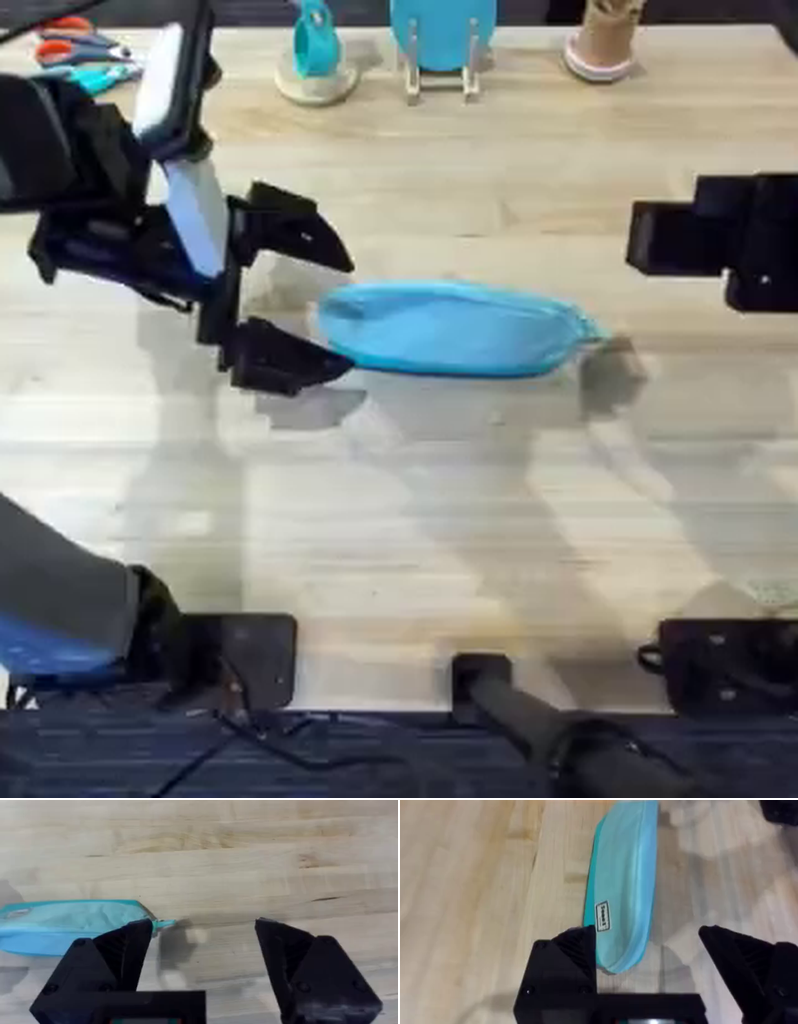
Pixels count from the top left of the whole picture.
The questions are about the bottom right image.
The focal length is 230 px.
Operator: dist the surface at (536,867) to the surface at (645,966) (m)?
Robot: 0.192 m.
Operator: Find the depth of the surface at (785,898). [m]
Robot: 0.343 m.
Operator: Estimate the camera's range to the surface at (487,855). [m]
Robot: 0.305 m.
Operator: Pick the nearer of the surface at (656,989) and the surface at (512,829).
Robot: The surface at (656,989).
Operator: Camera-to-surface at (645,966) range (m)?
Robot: 0.275 m.
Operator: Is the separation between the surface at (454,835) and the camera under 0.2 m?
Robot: No.
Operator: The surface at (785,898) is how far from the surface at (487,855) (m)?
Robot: 0.439 m.
